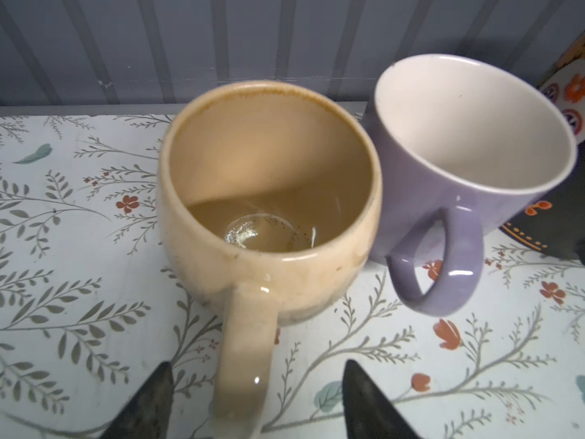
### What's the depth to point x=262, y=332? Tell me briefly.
Looks like 0.094m.

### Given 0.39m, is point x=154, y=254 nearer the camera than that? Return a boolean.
True

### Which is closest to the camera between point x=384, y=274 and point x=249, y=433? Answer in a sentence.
The closer one is point x=249, y=433.

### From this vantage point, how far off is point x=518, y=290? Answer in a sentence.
The depth is 0.199m.

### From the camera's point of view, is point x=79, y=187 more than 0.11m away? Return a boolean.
True

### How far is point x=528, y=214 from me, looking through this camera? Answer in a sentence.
It's 0.202m away.

